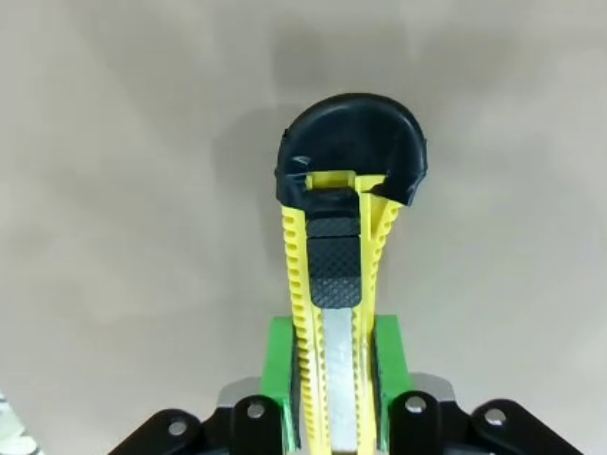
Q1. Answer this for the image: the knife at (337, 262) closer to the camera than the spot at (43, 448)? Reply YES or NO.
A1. YES

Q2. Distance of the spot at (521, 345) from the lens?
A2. 0.19 metres

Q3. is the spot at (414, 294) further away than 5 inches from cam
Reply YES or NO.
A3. YES

